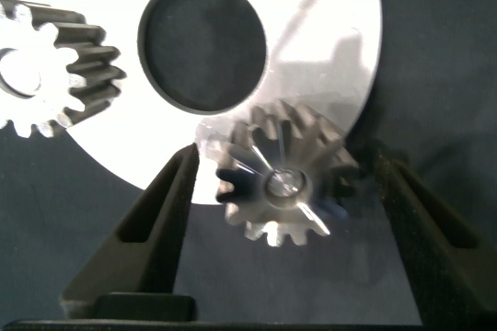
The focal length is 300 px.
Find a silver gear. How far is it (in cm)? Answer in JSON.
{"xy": [284, 161], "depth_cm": 10.7}
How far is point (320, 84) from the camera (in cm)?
12.5
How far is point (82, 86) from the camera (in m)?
0.104
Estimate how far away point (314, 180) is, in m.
0.108
